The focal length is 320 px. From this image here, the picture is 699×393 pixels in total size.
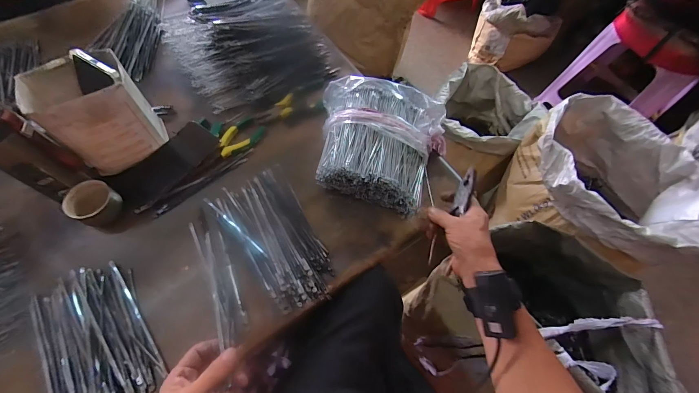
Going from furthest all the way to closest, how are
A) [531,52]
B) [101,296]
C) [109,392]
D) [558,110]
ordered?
1. [531,52]
2. [558,110]
3. [101,296]
4. [109,392]

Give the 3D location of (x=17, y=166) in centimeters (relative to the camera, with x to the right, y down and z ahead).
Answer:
(-43.4, -4.0, 41.5)

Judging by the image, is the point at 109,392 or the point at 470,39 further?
the point at 470,39

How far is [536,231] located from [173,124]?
2.410 ft

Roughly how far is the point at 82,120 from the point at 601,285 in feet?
3.165

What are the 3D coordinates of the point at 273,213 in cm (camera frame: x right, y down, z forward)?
(-12.1, 2.7, 50.4)

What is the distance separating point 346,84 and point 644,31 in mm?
1209

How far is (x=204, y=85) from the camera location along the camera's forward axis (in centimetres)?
58.4

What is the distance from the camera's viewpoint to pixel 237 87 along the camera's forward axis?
1.952 feet

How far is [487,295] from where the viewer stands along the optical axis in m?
0.340

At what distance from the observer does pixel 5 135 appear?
0.381 meters

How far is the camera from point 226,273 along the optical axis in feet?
1.560

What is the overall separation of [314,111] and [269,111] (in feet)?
0.287

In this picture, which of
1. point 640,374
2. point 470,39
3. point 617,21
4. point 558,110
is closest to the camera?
point 640,374

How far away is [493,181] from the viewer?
1.105 meters

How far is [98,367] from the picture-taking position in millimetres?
406

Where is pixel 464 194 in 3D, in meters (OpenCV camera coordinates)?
(0.166, -0.003, 0.459)

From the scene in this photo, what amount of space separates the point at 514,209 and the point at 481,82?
469 millimetres

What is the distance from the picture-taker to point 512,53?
1.549m

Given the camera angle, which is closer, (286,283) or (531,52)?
(286,283)

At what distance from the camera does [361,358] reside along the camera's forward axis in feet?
1.410

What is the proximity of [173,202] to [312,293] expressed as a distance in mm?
281
